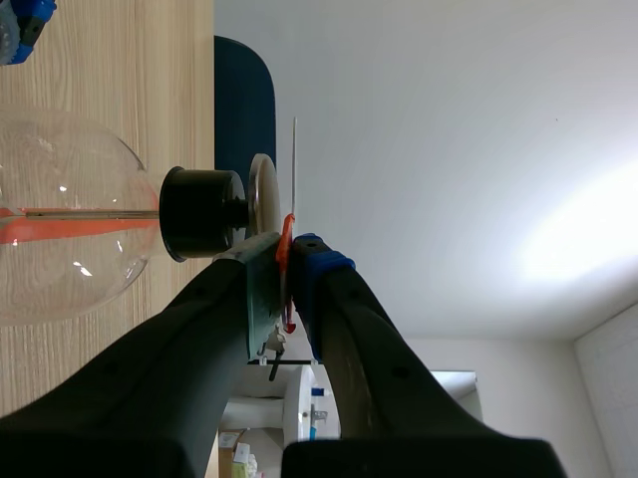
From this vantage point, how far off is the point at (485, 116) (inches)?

46.0

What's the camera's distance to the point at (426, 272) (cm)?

191.9

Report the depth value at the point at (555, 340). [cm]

257.3

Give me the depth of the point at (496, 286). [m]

2.004

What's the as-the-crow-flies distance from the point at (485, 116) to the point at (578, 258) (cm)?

100.3

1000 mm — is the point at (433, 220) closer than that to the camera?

no

